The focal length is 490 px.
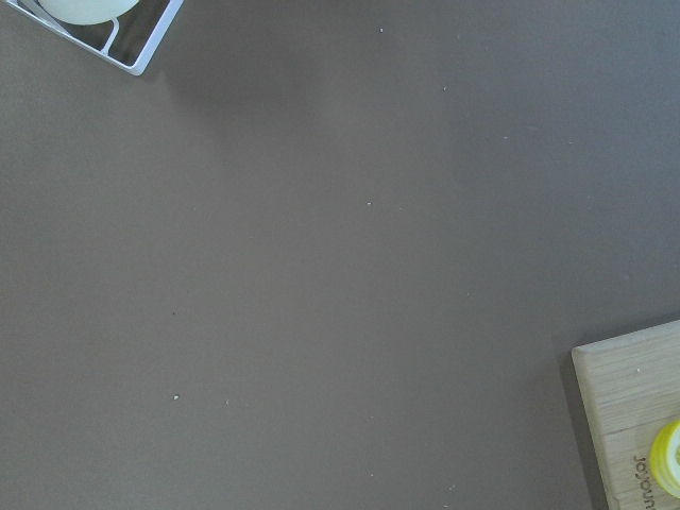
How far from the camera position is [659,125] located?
1.258ft

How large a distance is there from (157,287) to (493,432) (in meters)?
0.272

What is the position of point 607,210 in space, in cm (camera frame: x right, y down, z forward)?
(20.5, -3.6, 37.9)

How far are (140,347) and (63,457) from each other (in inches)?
3.80

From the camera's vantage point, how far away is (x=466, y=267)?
0.374 metres

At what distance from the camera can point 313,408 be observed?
36.6 cm

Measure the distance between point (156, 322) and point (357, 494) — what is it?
19.5 centimetres

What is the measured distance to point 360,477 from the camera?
36.5 centimetres

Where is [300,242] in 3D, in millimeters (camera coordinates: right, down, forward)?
(-30, -11, 370)

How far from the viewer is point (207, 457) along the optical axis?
1.187 ft

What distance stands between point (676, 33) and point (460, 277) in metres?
0.260

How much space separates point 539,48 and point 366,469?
1.137 ft

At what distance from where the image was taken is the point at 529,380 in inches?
14.66

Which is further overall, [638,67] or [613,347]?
[638,67]

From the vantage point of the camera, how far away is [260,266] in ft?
1.209

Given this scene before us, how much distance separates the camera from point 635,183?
0.381m

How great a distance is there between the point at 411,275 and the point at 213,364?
16.2cm

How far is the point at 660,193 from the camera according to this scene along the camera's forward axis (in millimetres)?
382

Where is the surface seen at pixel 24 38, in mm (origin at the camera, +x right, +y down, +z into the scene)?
(-237, -165, 369)
